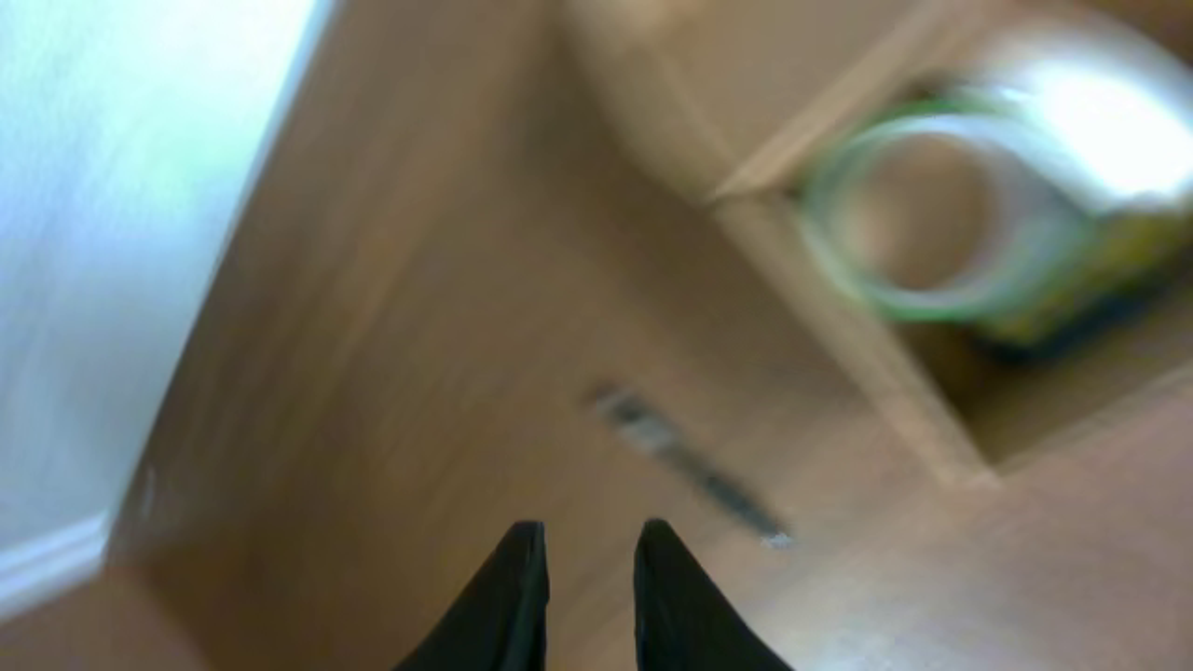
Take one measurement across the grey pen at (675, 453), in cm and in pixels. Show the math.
Physical size ≈ 13.9 cm
Endpoints: (600, 393), (788, 545)
Size in pixels = sqrt((788 - 600)^2 + (545 - 393)^2) = 242 px
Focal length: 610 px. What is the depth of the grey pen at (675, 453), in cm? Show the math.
Depth = focal length * physical size / size in pixels = 610 * 13.9 / 242 = 35.0 cm
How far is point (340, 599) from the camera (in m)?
0.502
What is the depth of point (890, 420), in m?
0.311
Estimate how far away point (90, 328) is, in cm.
44.8
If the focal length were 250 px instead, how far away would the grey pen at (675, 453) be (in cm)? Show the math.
Depth = focal length * physical size / size in pixels = 250 * 13.9 / 242 = 14.4 cm
